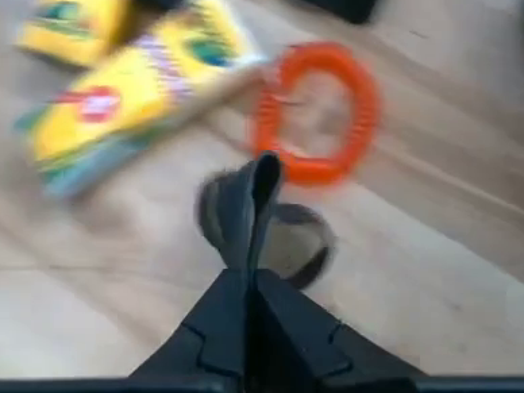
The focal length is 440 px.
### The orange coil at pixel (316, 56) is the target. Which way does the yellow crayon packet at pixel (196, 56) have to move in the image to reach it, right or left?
right

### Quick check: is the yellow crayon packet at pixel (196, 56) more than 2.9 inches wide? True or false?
False

